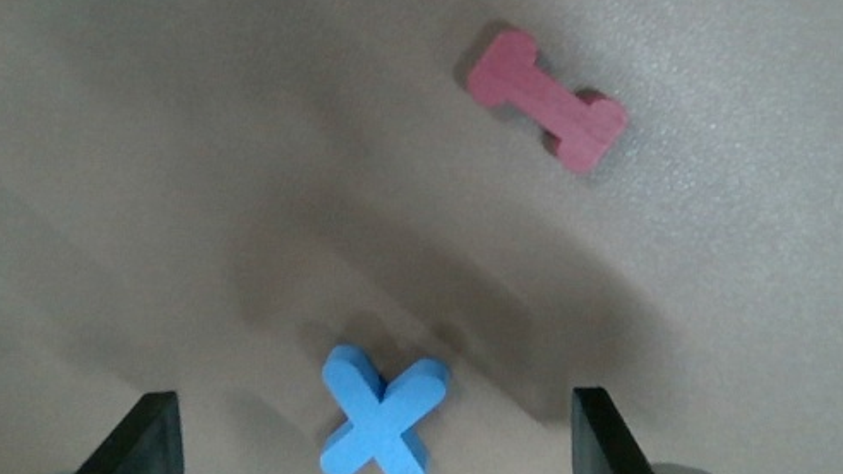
1. Please state the horizontal and vertical adjustment that aligns the gripper's axis with the dark red letter seen at <545, 101>. Measure in m. Just the number. Use signs: + is right and down.
(+0.036, -0.074)
